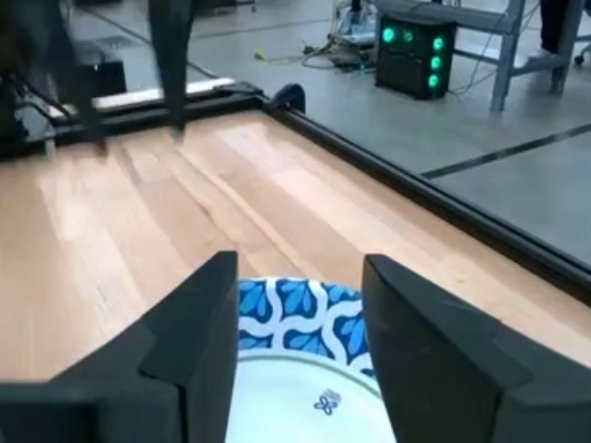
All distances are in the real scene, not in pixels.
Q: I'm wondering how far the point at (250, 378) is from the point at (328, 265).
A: Roughly 6.4 inches in a straight line.
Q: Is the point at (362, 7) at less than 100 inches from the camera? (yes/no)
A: no
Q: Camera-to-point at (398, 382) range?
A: The camera is 3.5 inches from the point at (398, 382).
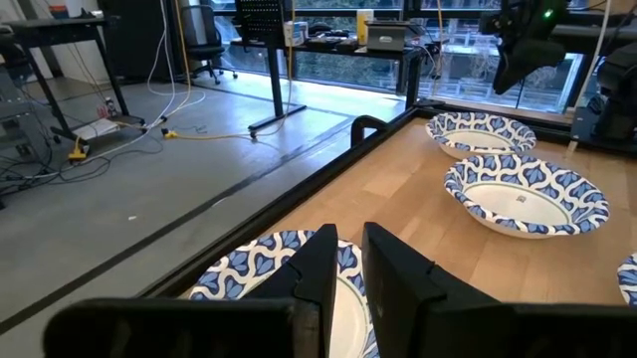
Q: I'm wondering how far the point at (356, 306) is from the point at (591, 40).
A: Roughly 40.6 inches in a straight line.
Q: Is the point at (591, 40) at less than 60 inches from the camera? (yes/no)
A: yes
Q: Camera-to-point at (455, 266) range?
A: The camera is 14.1 inches from the point at (455, 266).
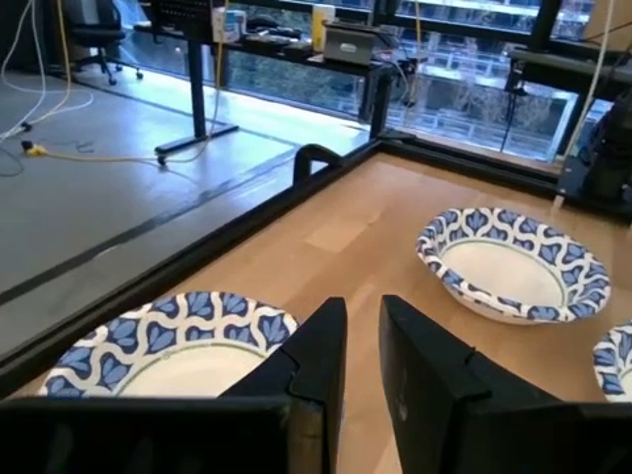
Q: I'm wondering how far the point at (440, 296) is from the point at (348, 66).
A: Roughly 67.6 inches in a straight line.
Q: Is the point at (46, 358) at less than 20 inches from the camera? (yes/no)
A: yes
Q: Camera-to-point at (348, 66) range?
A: The camera is 76.1 inches from the point at (348, 66).
